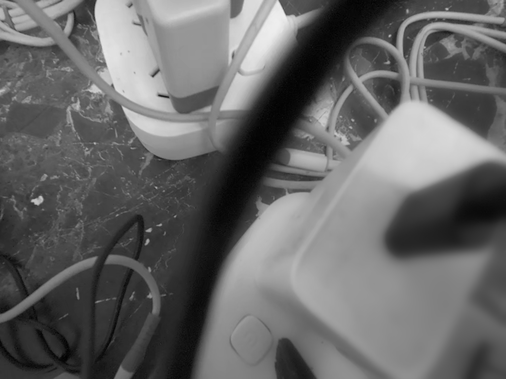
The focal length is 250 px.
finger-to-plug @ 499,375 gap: 7.5 cm.
